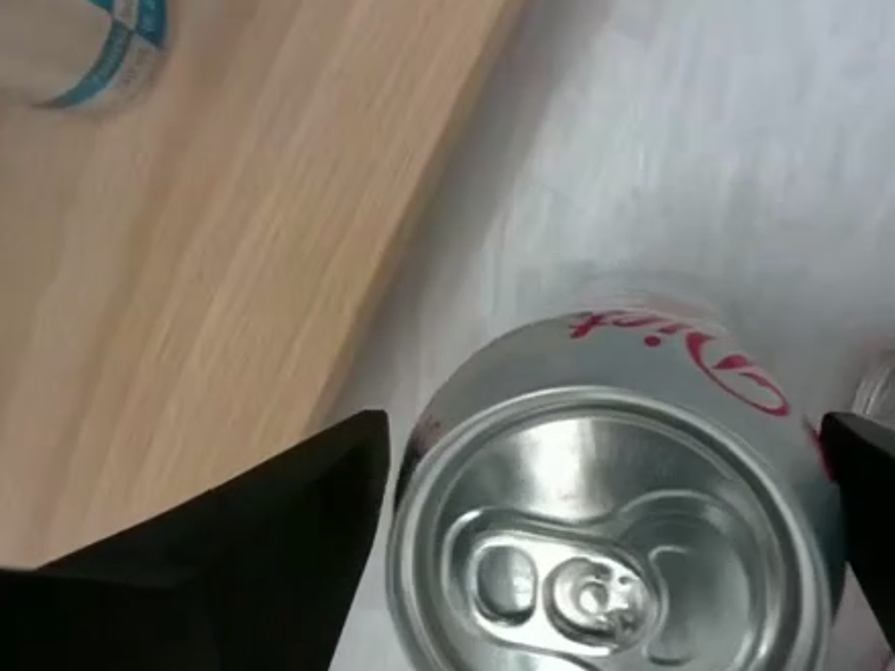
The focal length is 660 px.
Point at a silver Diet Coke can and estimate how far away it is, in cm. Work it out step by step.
Location: (606, 549)
Opposite edges: (396, 493), (836, 493)
Size in the image = 836 − 396 = 440 px
True size ≈ 5.9 cm
Distance from the camera = focal length × true size / size in the image = 660 × 5.9 / 440 = 8.9 cm
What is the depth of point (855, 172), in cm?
18.0
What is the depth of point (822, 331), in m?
0.187
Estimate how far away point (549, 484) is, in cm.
8.3
